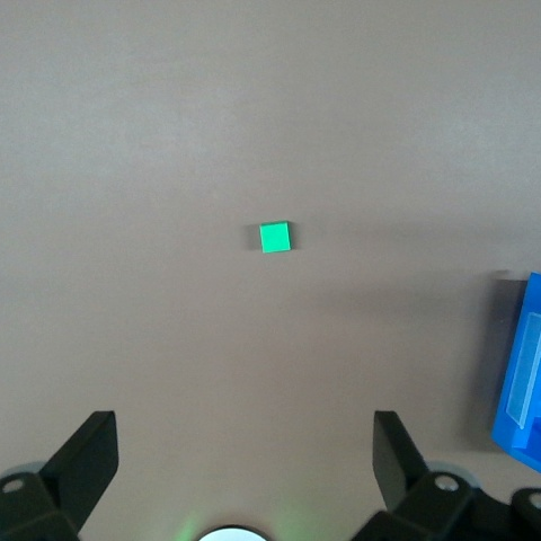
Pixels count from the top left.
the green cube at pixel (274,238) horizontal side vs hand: Right
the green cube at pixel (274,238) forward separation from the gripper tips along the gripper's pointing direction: 0.39m
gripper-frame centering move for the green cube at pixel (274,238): Right 0.01m and up 0.07m
